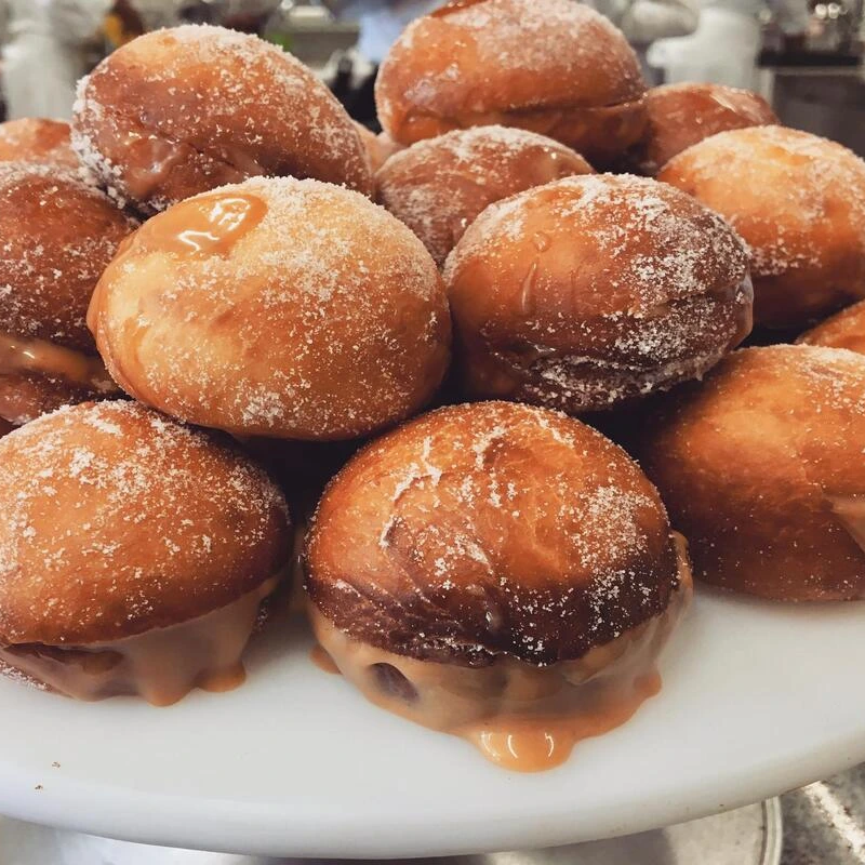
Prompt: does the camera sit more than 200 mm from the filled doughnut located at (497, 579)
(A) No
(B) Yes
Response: B

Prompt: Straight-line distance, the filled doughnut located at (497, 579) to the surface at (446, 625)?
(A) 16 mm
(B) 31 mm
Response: A

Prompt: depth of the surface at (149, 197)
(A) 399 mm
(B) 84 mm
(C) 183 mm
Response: A

